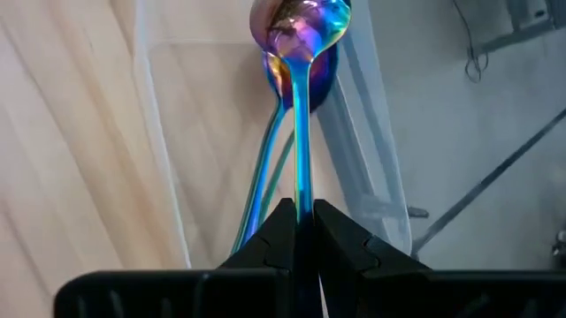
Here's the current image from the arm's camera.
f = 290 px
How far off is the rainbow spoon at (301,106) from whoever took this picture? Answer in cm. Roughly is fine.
11 centimeters.
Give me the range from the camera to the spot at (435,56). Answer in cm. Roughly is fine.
200 centimeters.
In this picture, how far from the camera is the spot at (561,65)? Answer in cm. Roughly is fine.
328 centimeters.
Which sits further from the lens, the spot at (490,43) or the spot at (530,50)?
The spot at (530,50).
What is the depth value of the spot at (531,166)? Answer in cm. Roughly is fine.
285 centimeters.
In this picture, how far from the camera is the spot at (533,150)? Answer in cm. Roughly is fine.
290 centimeters.
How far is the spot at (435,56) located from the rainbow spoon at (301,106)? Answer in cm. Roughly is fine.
229 centimeters.
